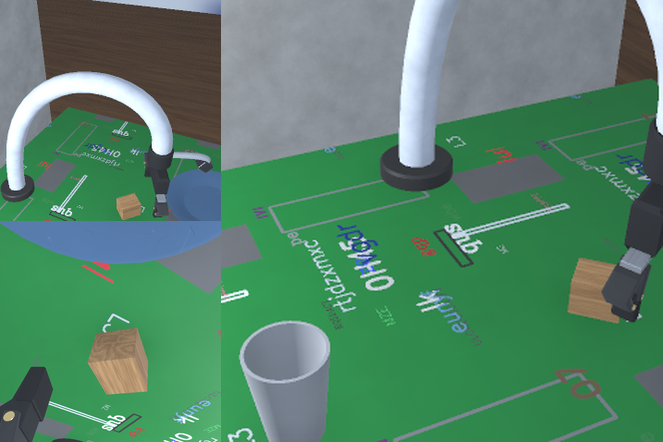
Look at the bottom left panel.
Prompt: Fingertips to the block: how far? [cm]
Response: 5.4 cm

